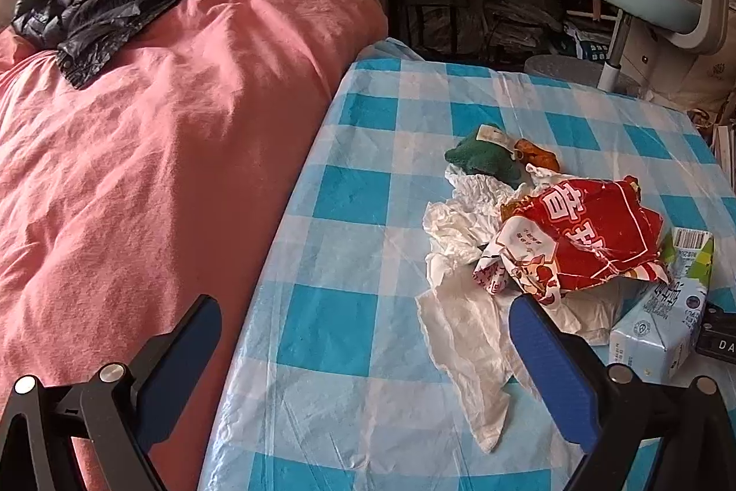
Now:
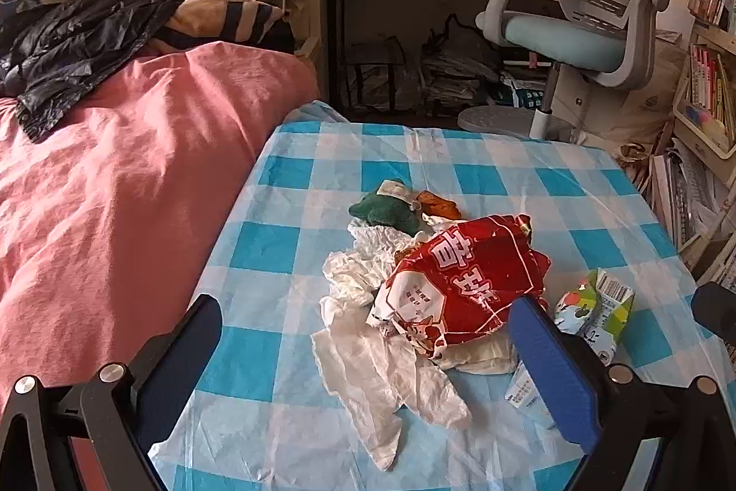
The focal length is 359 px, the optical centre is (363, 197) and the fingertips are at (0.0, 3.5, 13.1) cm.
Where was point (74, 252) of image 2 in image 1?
[128, 206]
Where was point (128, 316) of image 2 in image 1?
[195, 279]
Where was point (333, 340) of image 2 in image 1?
[440, 304]
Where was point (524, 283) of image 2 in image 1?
[638, 244]
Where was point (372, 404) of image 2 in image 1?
[481, 378]
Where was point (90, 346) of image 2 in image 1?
[149, 317]
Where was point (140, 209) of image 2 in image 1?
[207, 152]
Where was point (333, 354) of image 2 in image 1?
[440, 320]
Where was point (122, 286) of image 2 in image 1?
[187, 242]
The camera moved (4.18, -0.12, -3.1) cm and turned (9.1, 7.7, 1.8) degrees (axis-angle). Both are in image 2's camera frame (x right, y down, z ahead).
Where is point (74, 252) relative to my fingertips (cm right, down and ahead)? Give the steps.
Match in image 1: (128, 206)
Lens distortion: too large to triangulate
Depth by eye ~ 21.8 cm
Right of the camera ~ -23.4 cm
Down from the camera ~ 4.5 cm
From the fingertips = (right, down, depth) - fingertips = (-23.4, 4.5, 21.8) - (0.0, 3.5, 13.1) = (-23.4, 1.0, 8.7) cm
Between the fingers? no
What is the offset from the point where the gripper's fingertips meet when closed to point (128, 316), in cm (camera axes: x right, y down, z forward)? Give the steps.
Match in image 1: (195, 279)
Lens distortion: too large to triangulate
Depth by eye ~ 21.4 cm
Right of the camera ~ -17.5 cm
Down from the camera ~ 8.9 cm
From the fingertips = (right, down, depth) - fingertips = (-17.5, 8.9, 21.4) - (0.0, 3.5, 13.1) = (-17.5, 5.4, 8.3) cm
Between the fingers? no
